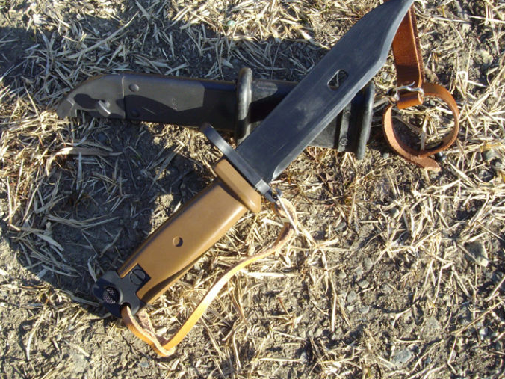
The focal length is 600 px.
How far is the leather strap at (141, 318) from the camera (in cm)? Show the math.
Edges: (130, 331), (296, 215)
Physical size: about 12.2 cm
Size in the image = sqrt((296 - 130)^2 + (331 - 215)^2) = 203 px
Distance = focal length * physical size / size in the image = 600 * 12.2 / 203 = 36.1 cm
